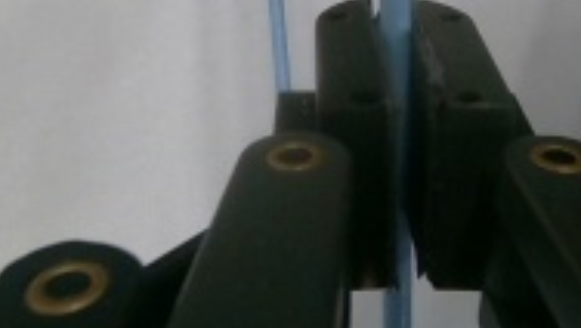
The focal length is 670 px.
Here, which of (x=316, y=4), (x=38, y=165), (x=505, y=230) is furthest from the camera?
(x=316, y=4)

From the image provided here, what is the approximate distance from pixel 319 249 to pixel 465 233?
32mm

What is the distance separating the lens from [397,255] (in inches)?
3.80

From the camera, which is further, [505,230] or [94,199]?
[94,199]

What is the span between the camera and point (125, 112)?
0.209 m

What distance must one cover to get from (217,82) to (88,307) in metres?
0.159

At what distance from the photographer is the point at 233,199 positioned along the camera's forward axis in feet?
0.243

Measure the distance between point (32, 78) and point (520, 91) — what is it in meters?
0.166

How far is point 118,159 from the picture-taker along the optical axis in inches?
8.06

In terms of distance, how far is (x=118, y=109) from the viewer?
0.683 ft

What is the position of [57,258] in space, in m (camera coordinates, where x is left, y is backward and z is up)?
(0.023, -0.069, -0.009)

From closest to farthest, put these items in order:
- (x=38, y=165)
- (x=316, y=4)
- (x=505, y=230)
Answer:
(x=505, y=230) → (x=38, y=165) → (x=316, y=4)

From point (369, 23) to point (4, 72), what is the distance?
0.134 metres

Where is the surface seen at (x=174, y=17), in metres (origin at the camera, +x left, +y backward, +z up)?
(0.037, -0.220, 0.048)

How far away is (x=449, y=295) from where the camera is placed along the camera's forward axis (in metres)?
0.216

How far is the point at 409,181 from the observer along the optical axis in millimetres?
99

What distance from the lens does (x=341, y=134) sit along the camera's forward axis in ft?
0.294

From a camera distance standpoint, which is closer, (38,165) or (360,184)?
(360,184)

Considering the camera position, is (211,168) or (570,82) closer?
(211,168)

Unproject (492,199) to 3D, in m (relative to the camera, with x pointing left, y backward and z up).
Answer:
(-0.027, -0.088, -0.005)

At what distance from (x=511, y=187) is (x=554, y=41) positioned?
19.7cm

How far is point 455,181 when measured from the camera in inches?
3.46
